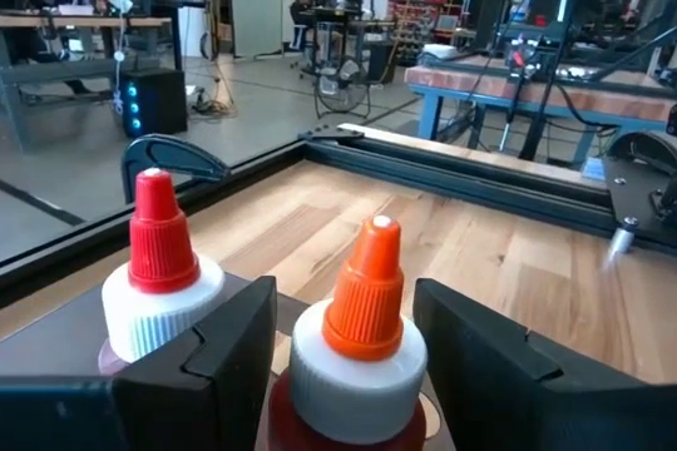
Scanning the image from left to right, would you reach the red-capped bottle near column 161, row 282 before or after the gripper? Answer: before
In standard pixel coordinates, does the red-capped bottle near column 161, row 282 have a smaller x-coordinate than the white collar near column 312, row 357? Answer: yes
If this photo were flipped upside down, would the red-capped bottle near column 161, row 282 appear below the white collar near column 312, row 357? Answer: yes
Using top-left origin pixel coordinates, which of the white collar near column 312, row 357 or the red-capped bottle near column 161, row 282 has the minimum vertical coordinate? Answer: the red-capped bottle
